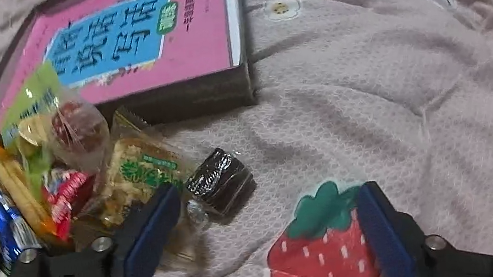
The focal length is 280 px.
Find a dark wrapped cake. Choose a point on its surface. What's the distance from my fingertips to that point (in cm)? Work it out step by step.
Where the fingertips would meet: at (272, 188), depth ≈ 12.9 cm
Dark wrapped cake: at (223, 180), depth ≈ 13.7 cm
Ahead = object depth - fingertip depth = 13.7 - 12.9 = 0.8 cm
Right of the fingertips ≈ -2.4 cm
Down from the fingertips ≈ -0.1 cm
Total distance = sqrt(ahead^2 + right^2 + down^2) = sqrt(0.8^2 + (-2.4)^2 + (-0.1)^2) = 2.5 cm
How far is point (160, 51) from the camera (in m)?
0.218
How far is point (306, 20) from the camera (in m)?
0.215
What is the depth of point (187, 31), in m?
0.225
